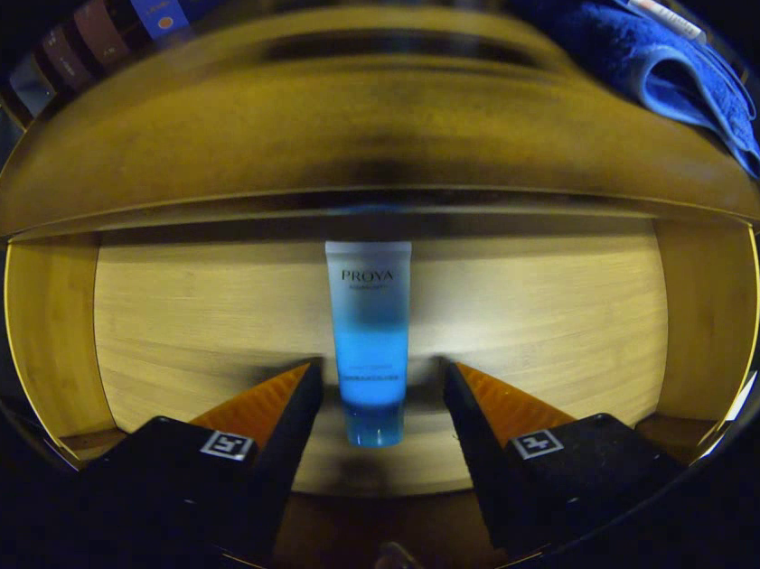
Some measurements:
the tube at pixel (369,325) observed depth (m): 0.131
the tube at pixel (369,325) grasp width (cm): 3.5
